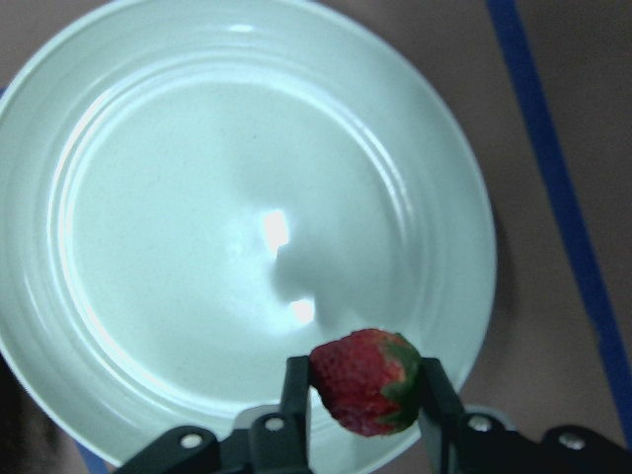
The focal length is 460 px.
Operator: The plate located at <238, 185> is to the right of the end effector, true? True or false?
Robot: False
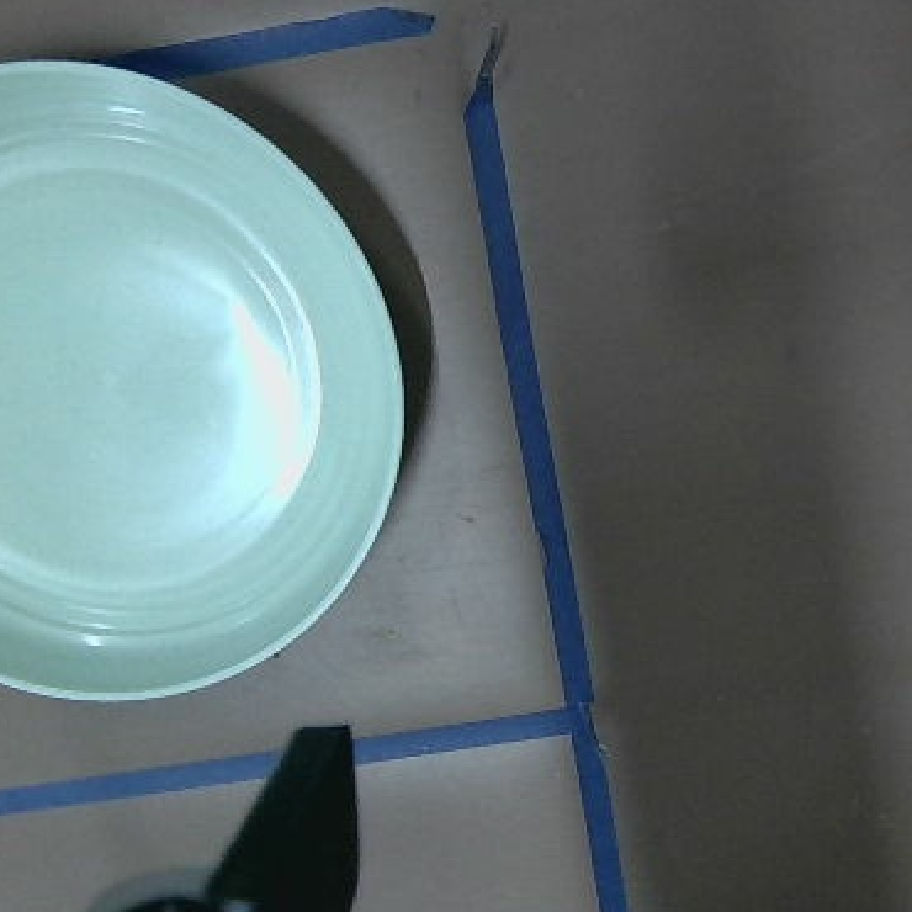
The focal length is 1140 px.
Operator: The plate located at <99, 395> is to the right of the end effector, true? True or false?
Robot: False
